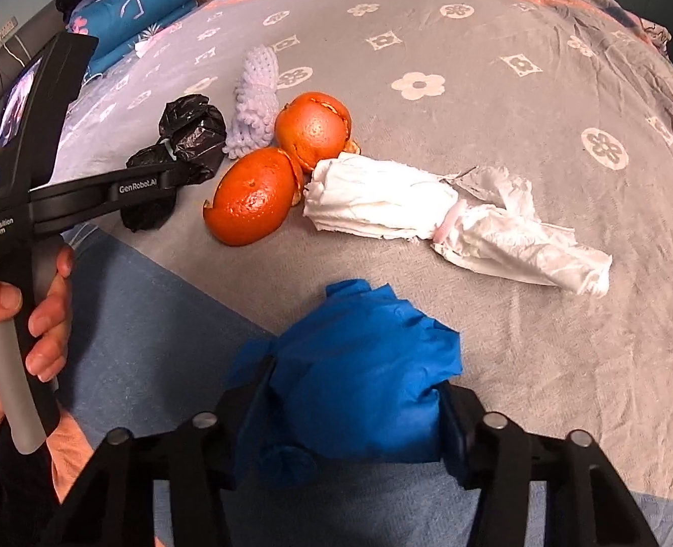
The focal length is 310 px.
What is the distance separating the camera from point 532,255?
0.104m

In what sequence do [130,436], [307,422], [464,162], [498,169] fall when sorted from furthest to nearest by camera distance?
1. [464,162]
2. [498,169]
3. [307,422]
4. [130,436]

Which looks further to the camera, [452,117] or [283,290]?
[452,117]

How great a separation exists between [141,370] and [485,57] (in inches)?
14.80

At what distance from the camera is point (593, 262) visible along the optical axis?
0.093 meters

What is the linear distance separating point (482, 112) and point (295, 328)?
0.662ft

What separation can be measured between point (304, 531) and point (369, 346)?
0.289 feet

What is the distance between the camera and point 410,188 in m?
0.138

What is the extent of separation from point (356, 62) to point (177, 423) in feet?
1.073

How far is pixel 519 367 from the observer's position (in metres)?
0.112

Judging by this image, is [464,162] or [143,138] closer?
[464,162]

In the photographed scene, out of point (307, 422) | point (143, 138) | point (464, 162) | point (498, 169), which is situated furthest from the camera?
point (143, 138)

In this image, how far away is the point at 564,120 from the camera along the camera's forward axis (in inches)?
6.75

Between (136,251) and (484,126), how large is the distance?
0.881ft

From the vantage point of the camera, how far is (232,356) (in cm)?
14.2

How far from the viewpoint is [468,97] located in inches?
7.89

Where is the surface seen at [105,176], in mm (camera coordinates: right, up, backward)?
(-111, 47, -113)

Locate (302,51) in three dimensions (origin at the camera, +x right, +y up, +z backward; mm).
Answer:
(-43, 260, -295)

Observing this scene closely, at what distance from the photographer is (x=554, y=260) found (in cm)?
9.8

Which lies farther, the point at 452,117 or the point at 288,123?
the point at 452,117

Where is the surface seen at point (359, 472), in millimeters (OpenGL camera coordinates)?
(8, -79, -105)

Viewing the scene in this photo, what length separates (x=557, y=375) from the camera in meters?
0.105

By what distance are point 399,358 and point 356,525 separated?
7.6 cm
